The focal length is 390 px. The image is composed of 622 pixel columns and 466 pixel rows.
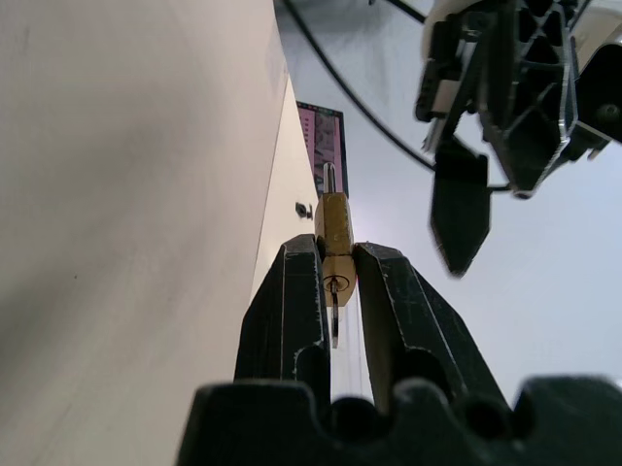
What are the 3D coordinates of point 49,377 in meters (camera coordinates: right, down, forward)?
(-0.098, 0.055, 0.145)

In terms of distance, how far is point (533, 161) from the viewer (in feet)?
0.392

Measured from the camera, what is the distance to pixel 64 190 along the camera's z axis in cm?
15.5

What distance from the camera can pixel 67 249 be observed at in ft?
0.509

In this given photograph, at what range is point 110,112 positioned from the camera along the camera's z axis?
7.23 inches

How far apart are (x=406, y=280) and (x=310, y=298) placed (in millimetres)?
20

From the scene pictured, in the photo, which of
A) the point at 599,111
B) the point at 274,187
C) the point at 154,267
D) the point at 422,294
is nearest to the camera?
the point at 422,294

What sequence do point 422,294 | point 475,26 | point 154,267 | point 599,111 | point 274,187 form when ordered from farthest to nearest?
point 274,187 → point 154,267 → point 599,111 → point 475,26 → point 422,294

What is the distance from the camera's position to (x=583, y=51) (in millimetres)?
148

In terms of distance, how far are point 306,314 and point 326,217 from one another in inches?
1.79

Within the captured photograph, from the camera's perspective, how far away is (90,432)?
165 millimetres

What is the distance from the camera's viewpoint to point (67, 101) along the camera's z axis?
0.158m

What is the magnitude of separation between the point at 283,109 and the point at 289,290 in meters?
0.533

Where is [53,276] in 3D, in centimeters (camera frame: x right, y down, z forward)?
(-9.9, 1.7, 14.8)

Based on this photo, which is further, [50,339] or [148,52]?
[148,52]

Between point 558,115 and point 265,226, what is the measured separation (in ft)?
1.151

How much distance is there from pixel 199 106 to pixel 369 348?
25.4 cm

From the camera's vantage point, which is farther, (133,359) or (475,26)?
(133,359)

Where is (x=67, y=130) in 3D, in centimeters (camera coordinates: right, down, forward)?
(-9.9, -4.2, 15.7)

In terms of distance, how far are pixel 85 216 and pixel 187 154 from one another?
108 mm

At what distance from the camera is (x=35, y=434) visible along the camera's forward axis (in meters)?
0.139

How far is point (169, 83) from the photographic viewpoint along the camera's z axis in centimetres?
24.1
